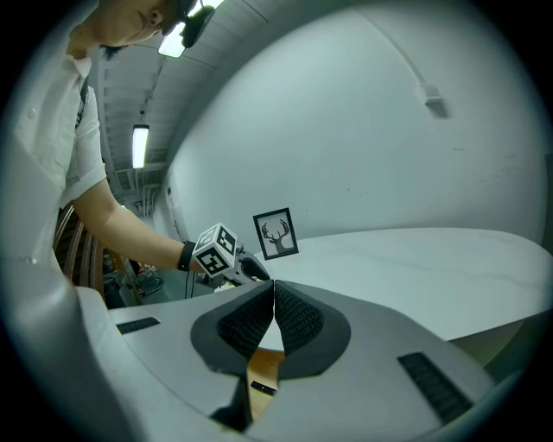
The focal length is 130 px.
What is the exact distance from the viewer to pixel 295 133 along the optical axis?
66.1 cm

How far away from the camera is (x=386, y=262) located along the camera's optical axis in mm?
313

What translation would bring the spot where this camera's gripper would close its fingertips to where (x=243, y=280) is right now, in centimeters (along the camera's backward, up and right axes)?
(-17.9, -9.6, -7.0)

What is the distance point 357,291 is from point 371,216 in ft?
1.43

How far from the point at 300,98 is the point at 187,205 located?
2050mm

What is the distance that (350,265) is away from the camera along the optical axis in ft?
1.20

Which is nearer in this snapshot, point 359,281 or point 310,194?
point 359,281

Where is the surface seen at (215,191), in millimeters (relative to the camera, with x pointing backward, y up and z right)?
(-1248, 274, -614)

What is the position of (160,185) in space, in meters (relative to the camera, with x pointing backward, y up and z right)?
(-2.906, 0.928, -3.251)

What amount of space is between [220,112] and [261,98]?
19.80 inches

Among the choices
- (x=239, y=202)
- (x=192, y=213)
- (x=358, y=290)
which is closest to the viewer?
(x=358, y=290)

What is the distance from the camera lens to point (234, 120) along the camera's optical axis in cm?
88.7

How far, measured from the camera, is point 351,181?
571 mm

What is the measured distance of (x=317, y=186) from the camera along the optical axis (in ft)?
2.21

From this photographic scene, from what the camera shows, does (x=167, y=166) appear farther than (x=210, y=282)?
Yes

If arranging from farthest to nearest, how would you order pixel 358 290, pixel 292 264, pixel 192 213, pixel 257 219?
1. pixel 192 213
2. pixel 257 219
3. pixel 292 264
4. pixel 358 290

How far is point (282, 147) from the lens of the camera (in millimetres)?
729

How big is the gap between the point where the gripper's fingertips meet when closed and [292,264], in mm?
394

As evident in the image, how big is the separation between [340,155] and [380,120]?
259mm

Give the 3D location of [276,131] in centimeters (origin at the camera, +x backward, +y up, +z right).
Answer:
(-71.8, 53.3, 0.7)

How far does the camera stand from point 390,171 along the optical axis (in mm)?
452

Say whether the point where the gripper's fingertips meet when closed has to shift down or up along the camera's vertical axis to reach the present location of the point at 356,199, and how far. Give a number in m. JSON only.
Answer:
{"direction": "up", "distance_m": 0.142}

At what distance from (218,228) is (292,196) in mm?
582

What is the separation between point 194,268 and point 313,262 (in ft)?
1.24

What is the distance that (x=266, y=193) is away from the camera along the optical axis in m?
0.88

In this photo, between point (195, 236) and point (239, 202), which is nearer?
point (239, 202)

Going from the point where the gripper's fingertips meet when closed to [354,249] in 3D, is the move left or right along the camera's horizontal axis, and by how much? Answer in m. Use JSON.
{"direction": "right", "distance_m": 0.305}
